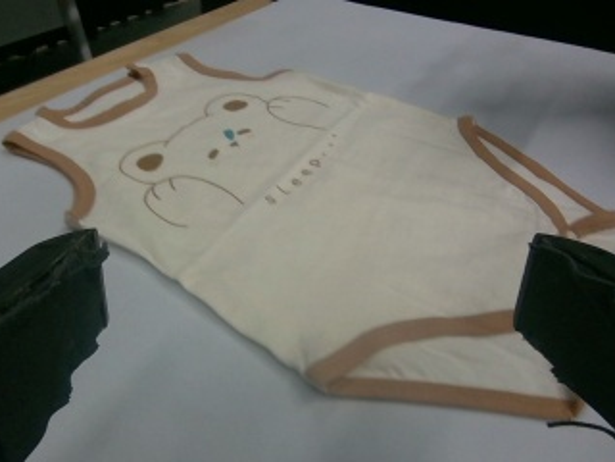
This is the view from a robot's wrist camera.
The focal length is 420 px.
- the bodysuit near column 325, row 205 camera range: 30 cm
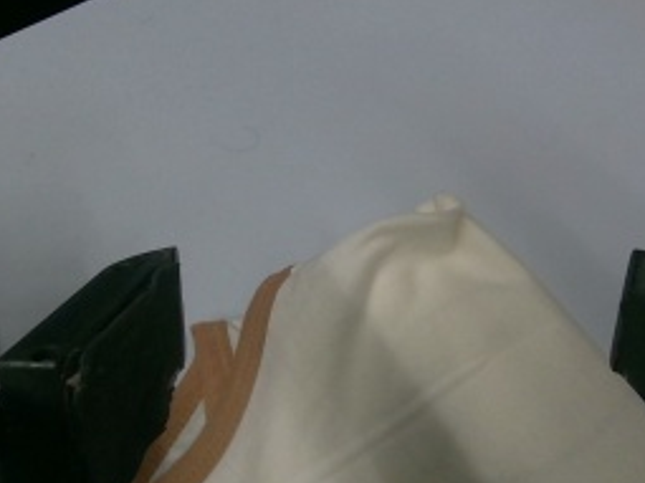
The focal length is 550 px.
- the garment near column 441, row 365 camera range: 17 cm
